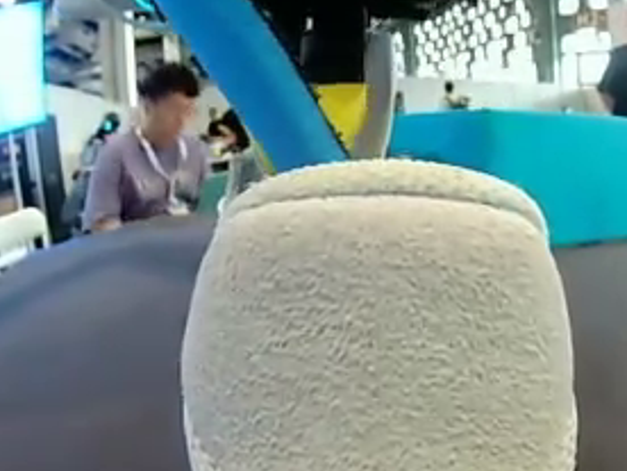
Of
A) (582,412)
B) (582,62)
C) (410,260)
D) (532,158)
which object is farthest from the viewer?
(582,62)

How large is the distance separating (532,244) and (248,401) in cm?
4.9

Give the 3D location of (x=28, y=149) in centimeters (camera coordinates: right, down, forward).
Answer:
(-287.7, -101.0, 418.8)

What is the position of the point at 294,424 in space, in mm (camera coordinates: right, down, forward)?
(-3, 26, 63)

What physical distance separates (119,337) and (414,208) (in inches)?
12.82

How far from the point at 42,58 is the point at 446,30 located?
5.766 metres

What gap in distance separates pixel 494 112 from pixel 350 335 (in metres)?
0.385

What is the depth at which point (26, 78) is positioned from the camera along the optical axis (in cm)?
190.9

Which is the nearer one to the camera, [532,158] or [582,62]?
[532,158]

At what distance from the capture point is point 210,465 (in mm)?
66

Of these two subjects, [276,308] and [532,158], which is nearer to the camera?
[276,308]

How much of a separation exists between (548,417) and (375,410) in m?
0.026

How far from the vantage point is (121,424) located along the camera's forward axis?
0.222 m

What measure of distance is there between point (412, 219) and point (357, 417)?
0.029 meters

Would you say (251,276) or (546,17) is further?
(546,17)

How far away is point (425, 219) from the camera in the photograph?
0.225 ft

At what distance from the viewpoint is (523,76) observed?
550.1 cm

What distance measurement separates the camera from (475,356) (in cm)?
6.2

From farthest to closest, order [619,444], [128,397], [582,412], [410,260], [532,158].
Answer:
[532,158], [128,397], [582,412], [619,444], [410,260]

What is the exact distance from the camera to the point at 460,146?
44.8 cm

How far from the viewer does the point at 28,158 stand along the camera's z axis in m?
4.181

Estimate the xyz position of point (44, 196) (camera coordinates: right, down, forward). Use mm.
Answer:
(-2738, -523, 4335)

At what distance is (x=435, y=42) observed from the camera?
6510 mm
